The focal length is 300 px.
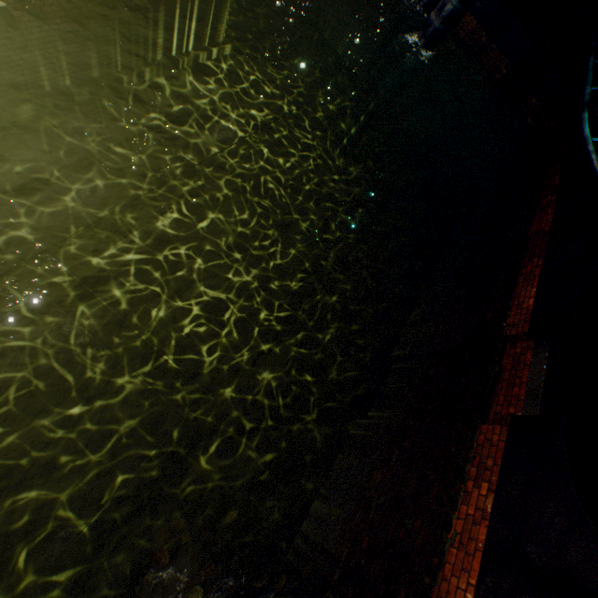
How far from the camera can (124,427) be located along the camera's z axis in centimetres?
595

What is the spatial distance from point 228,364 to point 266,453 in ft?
7.00

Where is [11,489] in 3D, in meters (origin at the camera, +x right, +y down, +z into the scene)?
(-4.81, 3.18, 5.01)

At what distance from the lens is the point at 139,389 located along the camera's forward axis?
6203mm

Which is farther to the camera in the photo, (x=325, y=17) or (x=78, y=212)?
(x=325, y=17)

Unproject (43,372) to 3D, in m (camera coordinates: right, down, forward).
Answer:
(-4.84, 1.39, 5.66)

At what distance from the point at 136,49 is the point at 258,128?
3.70m

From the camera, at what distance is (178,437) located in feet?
20.2

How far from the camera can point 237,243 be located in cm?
841

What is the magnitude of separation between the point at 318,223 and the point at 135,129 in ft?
18.4

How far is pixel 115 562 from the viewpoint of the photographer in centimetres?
507

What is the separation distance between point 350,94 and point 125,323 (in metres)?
11.9

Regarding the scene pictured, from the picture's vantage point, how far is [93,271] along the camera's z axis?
6.42 meters

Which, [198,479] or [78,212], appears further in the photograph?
[78,212]

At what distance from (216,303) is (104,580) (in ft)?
17.7

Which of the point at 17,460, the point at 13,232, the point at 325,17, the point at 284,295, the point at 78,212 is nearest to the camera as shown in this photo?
the point at 17,460

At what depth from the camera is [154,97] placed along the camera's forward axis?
786cm

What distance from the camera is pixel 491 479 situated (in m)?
3.75

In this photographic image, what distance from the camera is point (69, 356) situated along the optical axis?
5.90 metres

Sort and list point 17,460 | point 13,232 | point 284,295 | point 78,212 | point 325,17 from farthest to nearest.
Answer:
point 325,17 → point 284,295 → point 78,212 → point 13,232 → point 17,460

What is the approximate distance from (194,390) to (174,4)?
8.91m

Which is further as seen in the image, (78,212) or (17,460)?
(78,212)

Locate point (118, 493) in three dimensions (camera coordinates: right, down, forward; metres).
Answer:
(-3.32, 3.58, 5.50)
